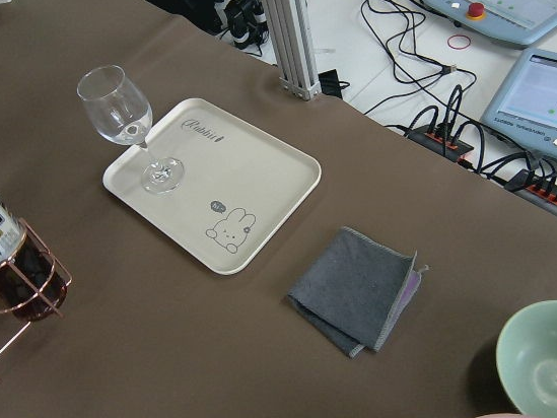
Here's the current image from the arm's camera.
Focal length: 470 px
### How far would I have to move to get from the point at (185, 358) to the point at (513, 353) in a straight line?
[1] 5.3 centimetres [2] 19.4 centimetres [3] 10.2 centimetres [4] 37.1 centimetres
4

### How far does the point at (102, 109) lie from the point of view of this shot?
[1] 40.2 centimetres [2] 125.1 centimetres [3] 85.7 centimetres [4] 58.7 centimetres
4

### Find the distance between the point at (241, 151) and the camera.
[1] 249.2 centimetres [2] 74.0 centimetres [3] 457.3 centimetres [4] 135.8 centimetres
2

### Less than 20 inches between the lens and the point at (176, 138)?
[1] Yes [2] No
2

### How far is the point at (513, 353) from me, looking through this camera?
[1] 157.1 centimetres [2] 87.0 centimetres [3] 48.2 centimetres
3

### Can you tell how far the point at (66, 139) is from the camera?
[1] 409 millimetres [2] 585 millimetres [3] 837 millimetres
3

